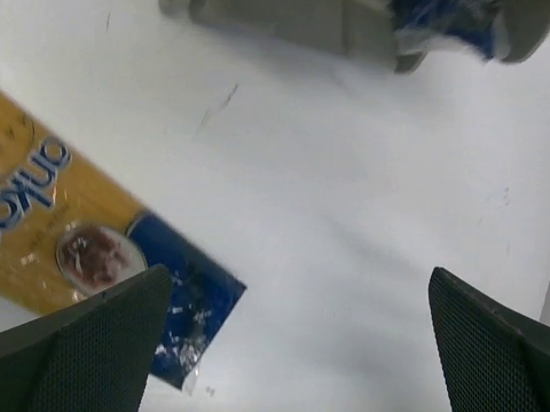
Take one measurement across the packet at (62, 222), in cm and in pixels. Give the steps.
Real size ≈ 8.0 cm
Opposite edges: (5, 295), (101, 173)
Apparent size = √((101 - 5)² + (295 - 173)²) = 155 px
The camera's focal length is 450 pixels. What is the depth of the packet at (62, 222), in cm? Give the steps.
Distance = focal length · real size / apparent size = 450 · 8.0 / 155 = 23.2 cm
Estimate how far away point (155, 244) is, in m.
0.28
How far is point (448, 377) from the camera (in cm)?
12.2
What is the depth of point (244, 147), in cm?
33.7
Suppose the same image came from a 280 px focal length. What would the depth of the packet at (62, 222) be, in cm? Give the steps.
Distance = focal length · real size / apparent size = 280 · 8.0 / 155 = 14.5 cm
